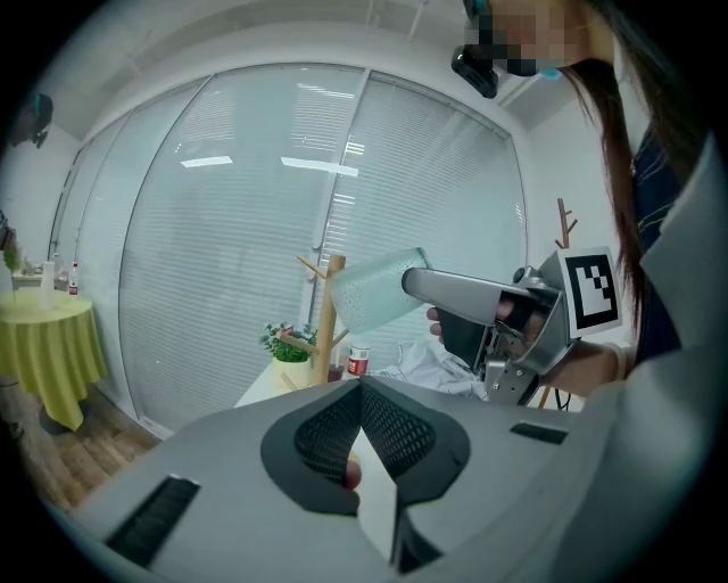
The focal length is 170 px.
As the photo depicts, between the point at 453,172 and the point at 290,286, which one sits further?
the point at 453,172

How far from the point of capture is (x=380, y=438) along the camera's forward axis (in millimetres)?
77

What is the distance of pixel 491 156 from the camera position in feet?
2.423

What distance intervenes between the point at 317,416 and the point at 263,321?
0.598 metres

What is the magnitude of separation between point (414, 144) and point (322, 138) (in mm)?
423

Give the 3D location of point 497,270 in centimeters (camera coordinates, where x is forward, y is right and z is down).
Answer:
(73.7, 67.1, -10.7)

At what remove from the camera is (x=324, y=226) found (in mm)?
574

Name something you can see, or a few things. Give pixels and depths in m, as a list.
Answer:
- cup (377, 290): 0.154 m

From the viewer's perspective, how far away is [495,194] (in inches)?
28.92

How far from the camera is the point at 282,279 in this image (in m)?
0.563

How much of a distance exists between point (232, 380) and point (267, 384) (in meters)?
0.289

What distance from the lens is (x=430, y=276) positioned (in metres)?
0.129

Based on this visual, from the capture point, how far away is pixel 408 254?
157 mm

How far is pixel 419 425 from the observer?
0.057 metres

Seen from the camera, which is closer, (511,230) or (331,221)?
(331,221)

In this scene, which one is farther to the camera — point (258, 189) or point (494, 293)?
point (258, 189)

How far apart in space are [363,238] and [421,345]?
1.455ft

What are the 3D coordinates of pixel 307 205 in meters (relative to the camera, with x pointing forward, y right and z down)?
(0.570, -0.207, -0.313)
